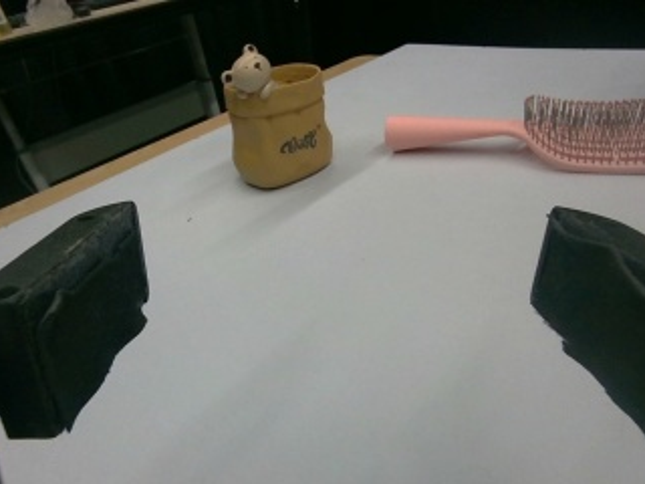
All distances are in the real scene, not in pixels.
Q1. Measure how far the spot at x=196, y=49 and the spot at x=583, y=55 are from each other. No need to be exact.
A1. 1.53 m

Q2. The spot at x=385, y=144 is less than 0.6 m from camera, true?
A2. yes

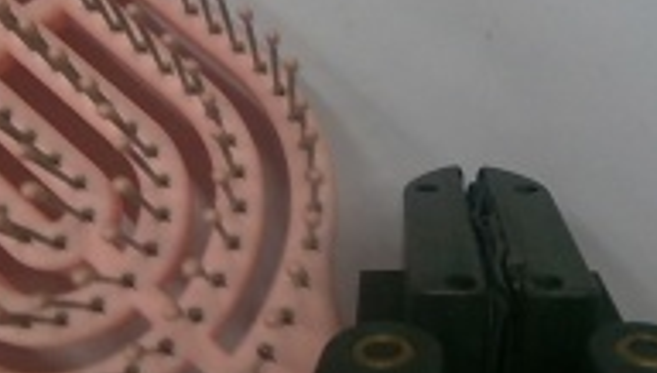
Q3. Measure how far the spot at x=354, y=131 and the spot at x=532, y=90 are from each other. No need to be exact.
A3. 0.03 m

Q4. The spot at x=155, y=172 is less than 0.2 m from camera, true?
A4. yes

